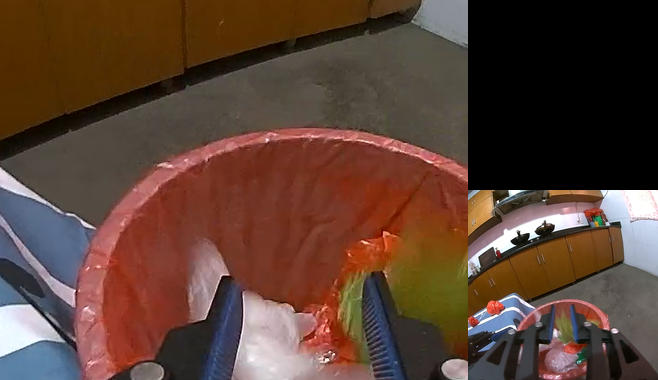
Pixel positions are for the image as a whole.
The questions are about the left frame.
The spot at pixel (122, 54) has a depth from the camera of 112.7 cm.
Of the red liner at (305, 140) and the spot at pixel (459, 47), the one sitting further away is the spot at pixel (459, 47).
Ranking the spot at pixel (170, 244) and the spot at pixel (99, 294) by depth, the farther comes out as the spot at pixel (170, 244).
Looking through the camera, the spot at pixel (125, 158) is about 109.4 cm away.
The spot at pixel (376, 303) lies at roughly 10.3 cm from the camera.
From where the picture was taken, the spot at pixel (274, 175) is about 32.9 cm away.
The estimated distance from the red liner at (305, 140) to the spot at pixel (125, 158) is 84.1 cm.
